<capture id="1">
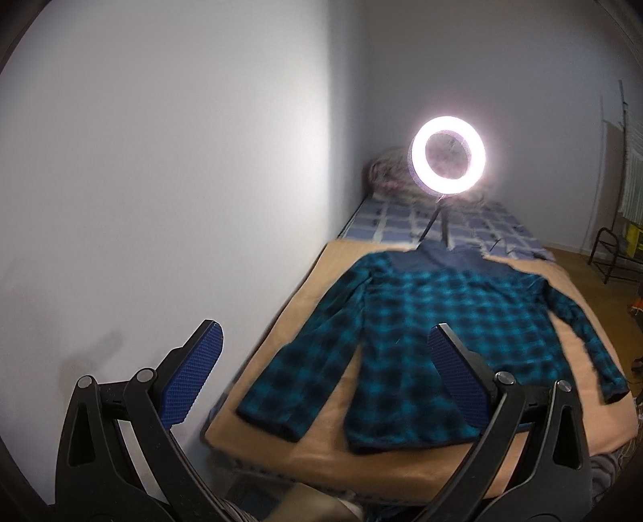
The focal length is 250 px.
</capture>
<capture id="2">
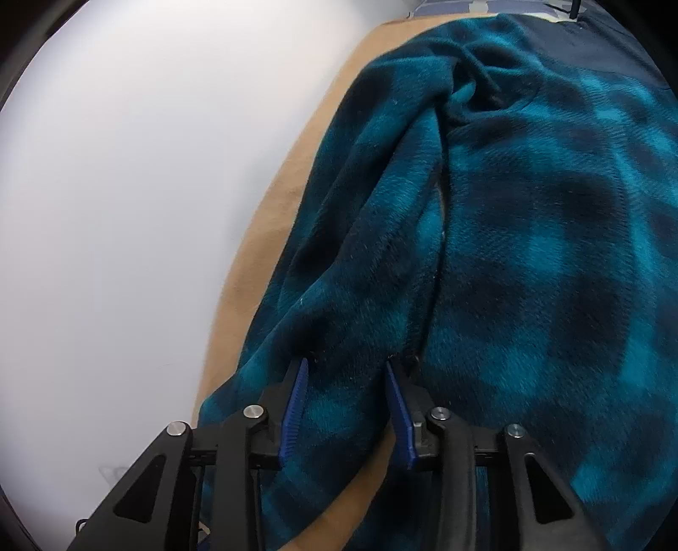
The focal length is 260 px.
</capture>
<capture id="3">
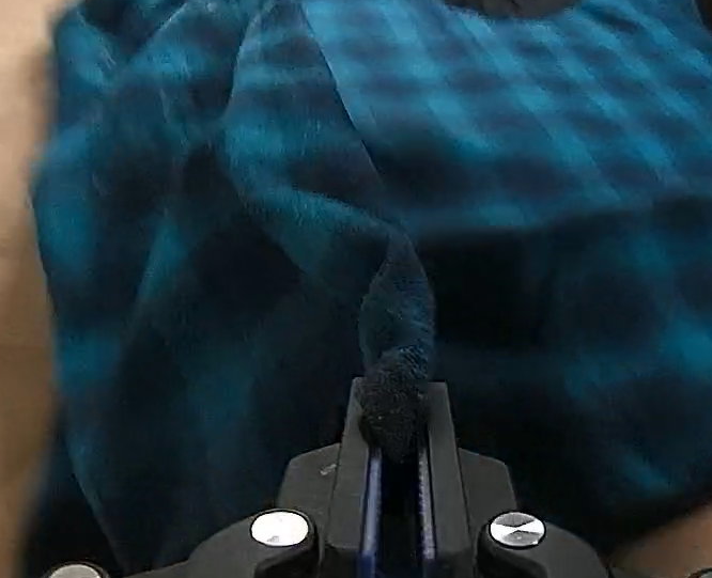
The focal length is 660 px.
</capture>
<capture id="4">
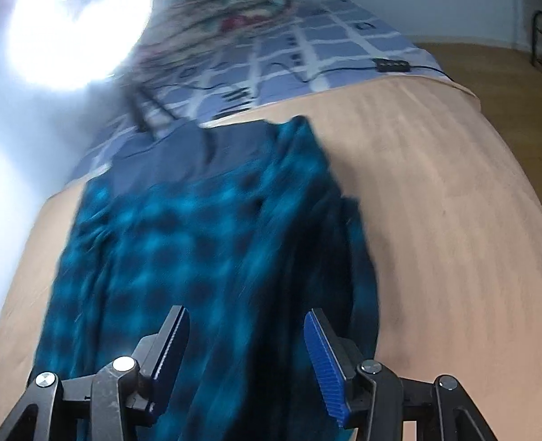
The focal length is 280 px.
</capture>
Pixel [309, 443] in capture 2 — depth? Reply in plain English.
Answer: The camera depth at pixel [309, 443] in capture 2 is 0.112 meters.
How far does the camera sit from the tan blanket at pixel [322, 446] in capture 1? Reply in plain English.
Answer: The estimated depth of the tan blanket at pixel [322, 446] in capture 1 from the camera is 0.278 meters.
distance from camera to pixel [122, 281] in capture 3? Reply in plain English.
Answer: Pixel [122, 281] in capture 3 has a depth from the camera of 0.226 meters.
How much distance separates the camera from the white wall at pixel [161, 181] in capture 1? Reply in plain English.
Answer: From where the picture was taken, the white wall at pixel [161, 181] in capture 1 is about 0.219 meters away.
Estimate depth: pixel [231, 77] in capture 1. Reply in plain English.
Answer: Seen from the camera, pixel [231, 77] in capture 1 lies at a depth of 0.277 meters.
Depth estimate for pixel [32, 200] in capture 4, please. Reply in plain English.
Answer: Pixel [32, 200] in capture 4 sits 0.535 meters from the camera.
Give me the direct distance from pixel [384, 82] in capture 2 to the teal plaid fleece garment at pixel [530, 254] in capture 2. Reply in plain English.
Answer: The real-world distance between pixel [384, 82] in capture 2 and the teal plaid fleece garment at pixel [530, 254] in capture 2 is approximately 0.123 meters.
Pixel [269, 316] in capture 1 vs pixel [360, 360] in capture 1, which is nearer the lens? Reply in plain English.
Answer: Looking at pixel [269, 316] in capture 1 and pixel [360, 360] in capture 1, what sits nearer the lens is pixel [360, 360] in capture 1.
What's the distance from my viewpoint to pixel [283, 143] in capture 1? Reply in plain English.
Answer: The camera is separated from pixel [283, 143] in capture 1 by 0.469 meters.
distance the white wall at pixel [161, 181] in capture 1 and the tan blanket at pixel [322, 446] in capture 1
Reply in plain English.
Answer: The real-world distance between the white wall at pixel [161, 181] in capture 1 and the tan blanket at pixel [322, 446] in capture 1 is approximately 0.401 meters.
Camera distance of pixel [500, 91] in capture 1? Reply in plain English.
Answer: The estimated depth of pixel [500, 91] in capture 1 from the camera is 1.135 meters.
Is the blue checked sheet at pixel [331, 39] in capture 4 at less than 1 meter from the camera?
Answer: yes
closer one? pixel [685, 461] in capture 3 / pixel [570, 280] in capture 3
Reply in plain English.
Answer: Comparing pixel [685, 461] in capture 3 and pixel [570, 280] in capture 3, the smaller distance from the camera belongs to pixel [685, 461] in capture 3.
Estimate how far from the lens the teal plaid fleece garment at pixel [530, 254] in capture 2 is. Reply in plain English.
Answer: The teal plaid fleece garment at pixel [530, 254] in capture 2 lies at roughly 0.095 meters from the camera.
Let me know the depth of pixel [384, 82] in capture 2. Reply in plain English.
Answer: Measured from the camera, pixel [384, 82] in capture 2 is 0.113 meters away.
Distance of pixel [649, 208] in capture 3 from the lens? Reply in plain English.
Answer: Pixel [649, 208] in capture 3 has a depth from the camera of 0.277 meters.
